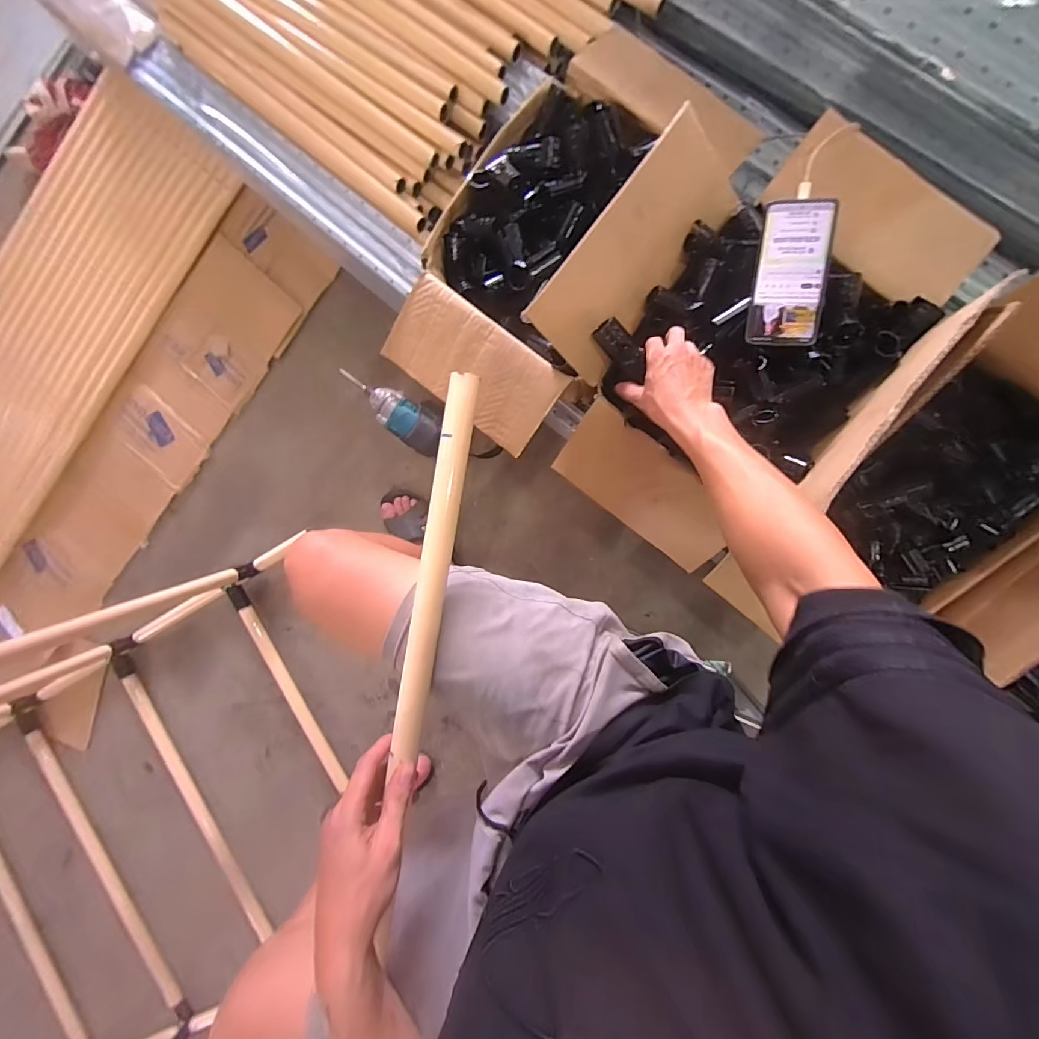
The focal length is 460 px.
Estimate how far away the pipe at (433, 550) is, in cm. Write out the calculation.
Edges: (465, 373), (400, 764)
True size across the view ≈ 36.7 cm
Size in the image = √((465 − 400)² + (764 − 373)²) = 396 px
Distance = focal length × true size / size in the image = 460 × 36.7 / 396 = 42.6 cm
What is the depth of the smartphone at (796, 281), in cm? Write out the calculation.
Edges: (803, 199), (779, 345)
True size across the view ≈ 17.4 cm
Size in the image = √((803 − 779)² + (345 − 199)²) = 148 px
Distance = focal length × true size / size in the image = 460 × 17.4 / 148 = 54.1 cm
